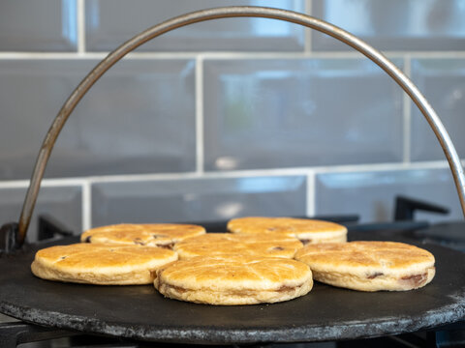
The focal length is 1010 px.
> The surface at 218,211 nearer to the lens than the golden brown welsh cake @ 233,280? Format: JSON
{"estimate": false}
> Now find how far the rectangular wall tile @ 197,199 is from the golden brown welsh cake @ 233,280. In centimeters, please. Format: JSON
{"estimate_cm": 28.5}
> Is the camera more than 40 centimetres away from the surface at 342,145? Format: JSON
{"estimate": true}
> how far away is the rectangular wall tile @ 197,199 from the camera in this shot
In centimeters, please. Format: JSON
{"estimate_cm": 80.9}
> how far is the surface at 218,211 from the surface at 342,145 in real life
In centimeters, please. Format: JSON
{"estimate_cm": 11.9}
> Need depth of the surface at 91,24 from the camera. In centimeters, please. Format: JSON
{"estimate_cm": 77.2}
